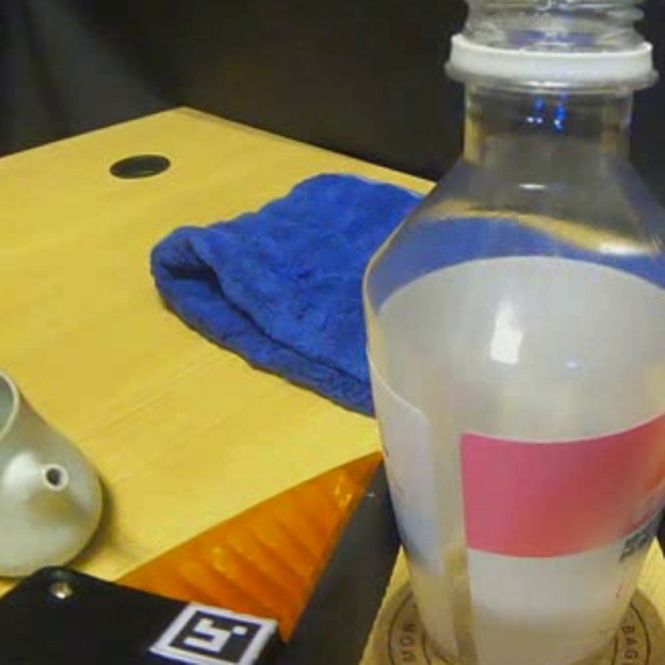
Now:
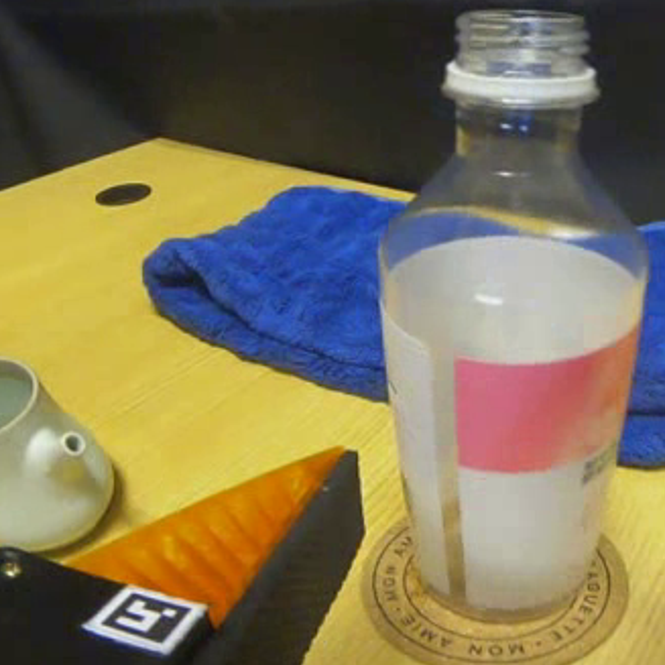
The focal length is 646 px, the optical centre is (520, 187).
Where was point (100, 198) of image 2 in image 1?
[116, 169]
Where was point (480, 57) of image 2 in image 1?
moved
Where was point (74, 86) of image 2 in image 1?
[99, 48]
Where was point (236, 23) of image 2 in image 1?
out of view
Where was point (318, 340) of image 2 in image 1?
[339, 355]
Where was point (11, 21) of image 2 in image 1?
out of view
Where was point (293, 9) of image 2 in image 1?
out of view
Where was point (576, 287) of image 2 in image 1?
moved
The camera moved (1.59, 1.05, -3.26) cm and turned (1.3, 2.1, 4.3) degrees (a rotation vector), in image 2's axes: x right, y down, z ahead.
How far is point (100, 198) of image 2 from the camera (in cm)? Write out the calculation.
Match in image 1: (116, 169)
Lens distortion: too large to triangulate
Depth: about 53.2 cm
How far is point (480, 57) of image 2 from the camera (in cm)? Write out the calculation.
Match in image 1: it moved, so can't triangulate
Depth: about 11.1 cm
